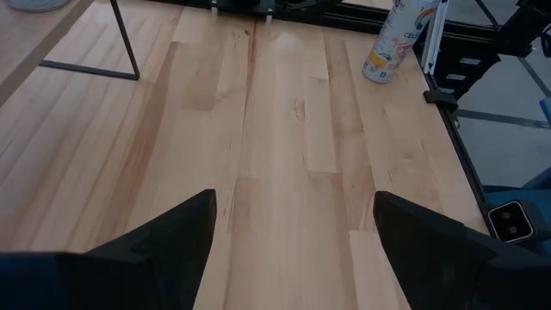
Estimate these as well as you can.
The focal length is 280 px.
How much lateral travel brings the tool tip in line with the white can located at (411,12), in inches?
Right by 7.1 in.

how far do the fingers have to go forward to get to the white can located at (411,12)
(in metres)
0.343 m.

